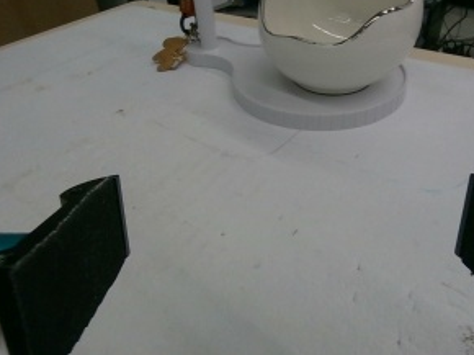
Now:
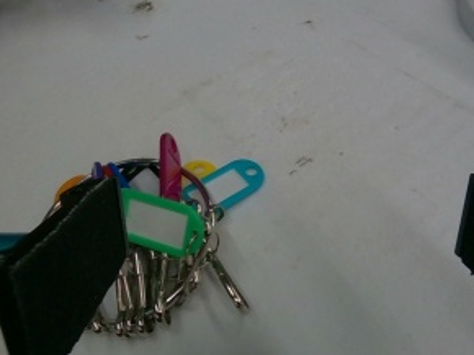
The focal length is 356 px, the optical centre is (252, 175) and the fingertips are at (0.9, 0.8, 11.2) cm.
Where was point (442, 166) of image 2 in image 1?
[207, 200]
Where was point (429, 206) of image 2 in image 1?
[194, 231]
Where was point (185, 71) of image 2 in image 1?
[7, 167]
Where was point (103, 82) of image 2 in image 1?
out of view
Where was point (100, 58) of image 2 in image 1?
out of view
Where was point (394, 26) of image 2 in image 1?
[186, 104]
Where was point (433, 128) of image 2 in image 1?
[205, 174]
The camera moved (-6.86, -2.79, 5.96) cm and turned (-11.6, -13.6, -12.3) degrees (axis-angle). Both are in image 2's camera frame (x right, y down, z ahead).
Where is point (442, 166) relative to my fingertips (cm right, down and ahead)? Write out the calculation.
In image 1: (207, 200)
Lens distortion: small
Without the rotation = (207, 200) rotated by (11.6, 13.6, 12.3) degrees = (295, 127)
Disparity in x = 295 - 442 = -147 px
Pixels from centre = 295 - 252 = 43 px
Depth = (focal length * move right - pixels from centre * move ahead) / disparity = (356 * (-6.86) - 43 * 5.96) / (-147) = (-2442.16 - 256.28) / (-147) = -2698.44 / (-147) = 18.4 cm
Right of the camera = (x - centre x) * depth / focal length = (442 - 252) * 18.4 / 356 = 9.8 cm
Down from the camera = (y - centre y) * depth / focal length = (166 - 175) * 18.4 / 356 = -0.5 cm
From the fingertips = (right, down, depth) - fingertips = (9.8, -0.5, 18.4) - (0.9, 0.8, 11.2) = (8.9, -1.3, 7.2) cm
Between the fingers? no
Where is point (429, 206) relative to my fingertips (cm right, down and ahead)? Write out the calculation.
In image 1: (194, 231)
Lens distortion: small
Without the rotation = (194, 231) rotated by (11.6, 13.6, 12.3) degrees = (276, 154)
Disparity in x = 276 - 429 = -153 px
Pixels from centre = 276 - 252 = 24 px
Depth = (focal length * move right - pixels from centre * move ahead) / disparity = (356 * (-6.86) - 24 * 5.96) / (-153) = (-2442.16 - 143.04) / (-153) = -2585.2 / (-153) = 16.9 cm
Right of the camera = (x - centre x) * depth / focal length = (429 - 252) * 16.9 / 356 = 8.4 cm
Down from the camera = (y - centre y) * depth / focal length = (206 - 175) * 16.9 / 356 = 1.5 cm
From the fingertips = (right, down, depth) - fingertips = (8.4, 1.5, 16.9) - (0.9, 0.8, 11.2) = (7.5, 0.7, 5.7) cm
Between the fingers? no
